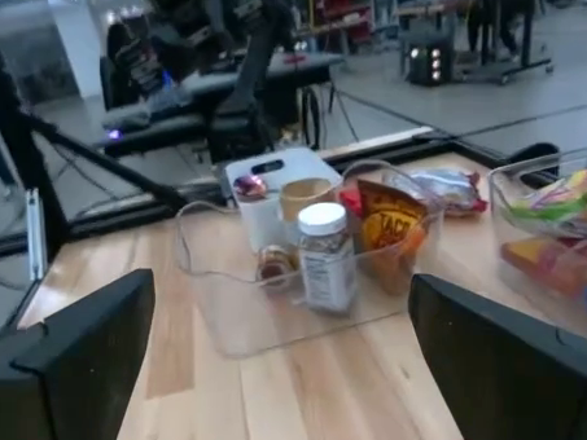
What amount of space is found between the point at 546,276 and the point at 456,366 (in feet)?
1.23

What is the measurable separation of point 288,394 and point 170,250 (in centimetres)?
33.9

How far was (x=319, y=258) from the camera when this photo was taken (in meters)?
0.41

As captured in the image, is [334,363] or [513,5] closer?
[334,363]

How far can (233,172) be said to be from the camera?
0.69 meters

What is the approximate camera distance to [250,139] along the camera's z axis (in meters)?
0.70

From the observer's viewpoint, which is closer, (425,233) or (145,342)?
(145,342)

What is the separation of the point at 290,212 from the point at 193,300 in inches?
6.59

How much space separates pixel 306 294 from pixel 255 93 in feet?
1.45

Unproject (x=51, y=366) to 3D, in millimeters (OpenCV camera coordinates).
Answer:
(-35, 21, 57)

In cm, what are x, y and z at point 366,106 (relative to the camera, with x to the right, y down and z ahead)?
(75.5, -120.5, 456.7)

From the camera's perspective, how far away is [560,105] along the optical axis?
3681 millimetres

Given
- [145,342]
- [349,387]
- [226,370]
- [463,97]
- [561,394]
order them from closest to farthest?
[561,394], [145,342], [349,387], [226,370], [463,97]

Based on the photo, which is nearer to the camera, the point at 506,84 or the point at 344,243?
the point at 344,243

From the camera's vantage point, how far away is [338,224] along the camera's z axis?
40.0cm

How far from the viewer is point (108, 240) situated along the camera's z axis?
2.289 feet

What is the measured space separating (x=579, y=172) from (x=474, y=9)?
512.2 centimetres

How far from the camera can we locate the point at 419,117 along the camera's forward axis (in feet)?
13.29

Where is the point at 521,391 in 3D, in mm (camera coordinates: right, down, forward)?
(38, 29, 75)

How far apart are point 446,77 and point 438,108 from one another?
90.0 centimetres

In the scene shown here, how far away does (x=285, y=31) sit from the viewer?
0.79 m

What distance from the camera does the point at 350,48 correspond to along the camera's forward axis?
5.26m

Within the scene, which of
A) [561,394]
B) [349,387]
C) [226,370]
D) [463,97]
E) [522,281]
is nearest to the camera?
[561,394]
